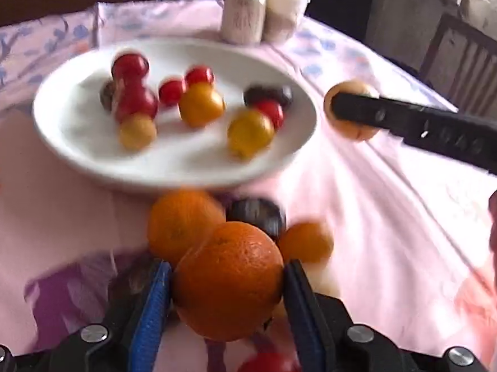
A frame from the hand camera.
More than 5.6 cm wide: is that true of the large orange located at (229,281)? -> No.
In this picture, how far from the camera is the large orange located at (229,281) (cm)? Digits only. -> 10.6
